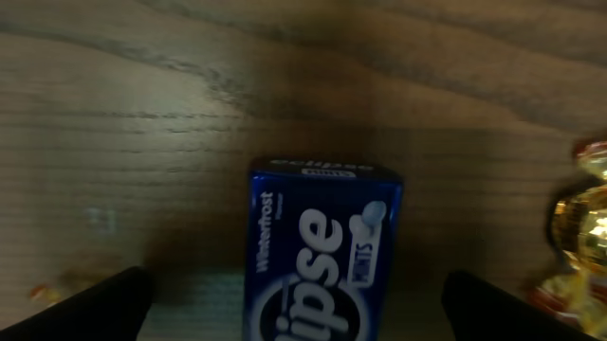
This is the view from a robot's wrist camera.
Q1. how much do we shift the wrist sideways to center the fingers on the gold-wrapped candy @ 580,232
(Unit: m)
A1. 0.085 right

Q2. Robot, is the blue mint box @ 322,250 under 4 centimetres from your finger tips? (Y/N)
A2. Y

